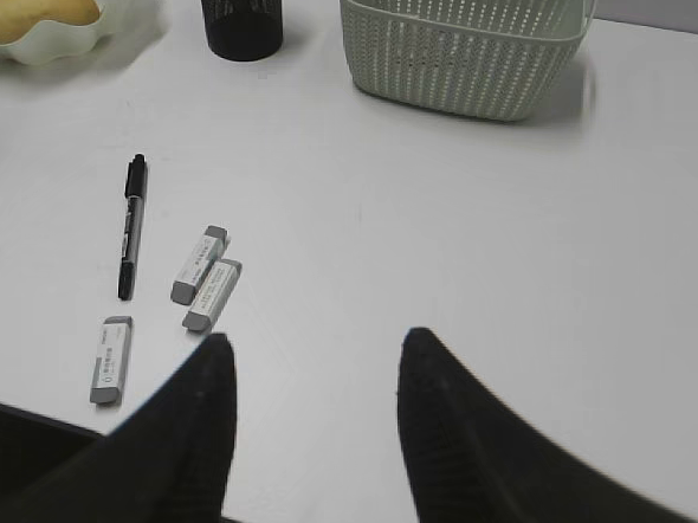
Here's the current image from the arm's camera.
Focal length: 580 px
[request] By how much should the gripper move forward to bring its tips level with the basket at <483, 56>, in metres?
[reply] The basket at <483, 56>: 0.357 metres.
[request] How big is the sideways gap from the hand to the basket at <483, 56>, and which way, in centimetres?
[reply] Close to 12.8 centimetres to the right.
